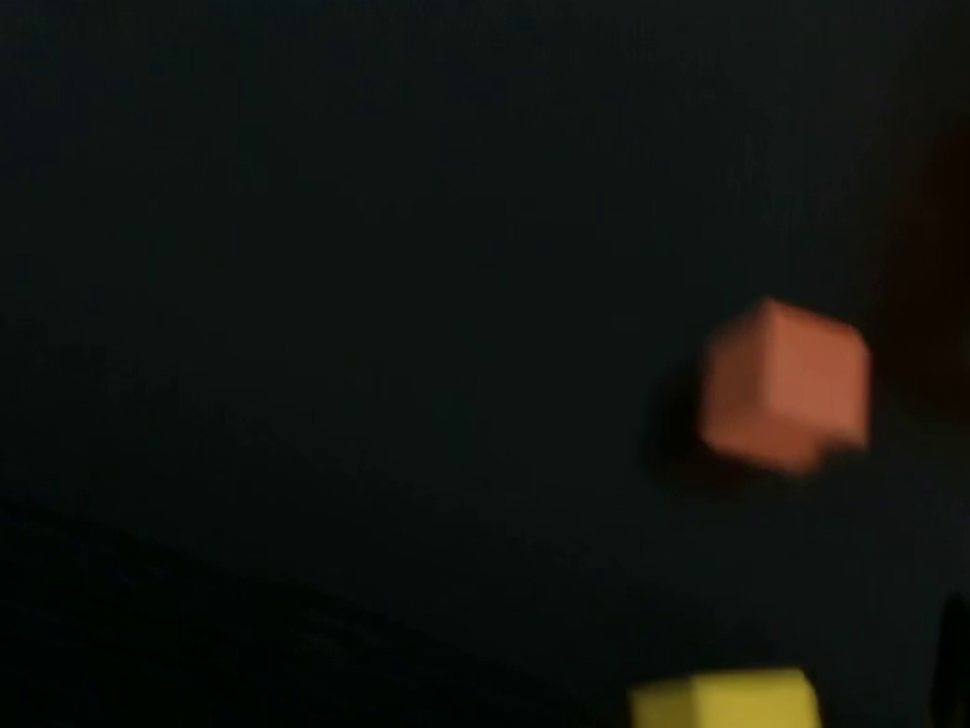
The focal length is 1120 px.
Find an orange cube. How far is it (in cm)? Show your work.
Location: (788, 369)
Edges: (704, 377), (869, 396)
Apparent size = sqrt((869 - 704)^2 + (396 - 377)^2) = 166 px
True size ≈ 5.5 cm
Depth = focal length * true size / apparent size = 1120 * 5.5 / 166 = 37.1 cm
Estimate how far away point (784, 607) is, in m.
0.37
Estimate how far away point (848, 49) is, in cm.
49.5
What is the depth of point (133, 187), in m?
0.33
